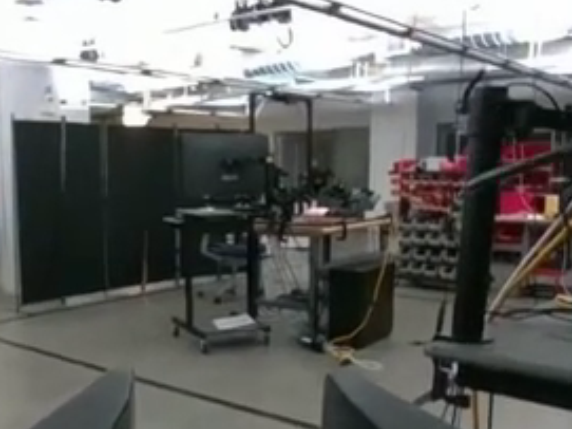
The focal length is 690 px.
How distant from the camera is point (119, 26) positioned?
212.66 inches

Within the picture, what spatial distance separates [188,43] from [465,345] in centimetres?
484.7

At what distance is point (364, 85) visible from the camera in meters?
5.681

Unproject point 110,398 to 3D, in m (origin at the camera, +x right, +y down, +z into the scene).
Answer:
(-0.024, 0.025, 0.088)

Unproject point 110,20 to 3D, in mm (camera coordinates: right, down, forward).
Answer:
(-1391, -1525, 5374)

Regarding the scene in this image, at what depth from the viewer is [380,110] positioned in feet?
18.701

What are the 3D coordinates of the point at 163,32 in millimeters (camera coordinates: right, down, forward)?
(-992, -1436, 5493)

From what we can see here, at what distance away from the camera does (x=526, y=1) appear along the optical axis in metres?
5.382

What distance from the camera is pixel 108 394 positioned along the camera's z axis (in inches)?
3.54

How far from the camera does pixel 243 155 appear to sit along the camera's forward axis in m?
5.236

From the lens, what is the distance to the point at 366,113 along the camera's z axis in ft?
18.914

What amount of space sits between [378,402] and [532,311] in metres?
1.305

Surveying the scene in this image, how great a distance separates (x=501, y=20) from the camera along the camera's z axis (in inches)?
212.55

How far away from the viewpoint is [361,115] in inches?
226.90
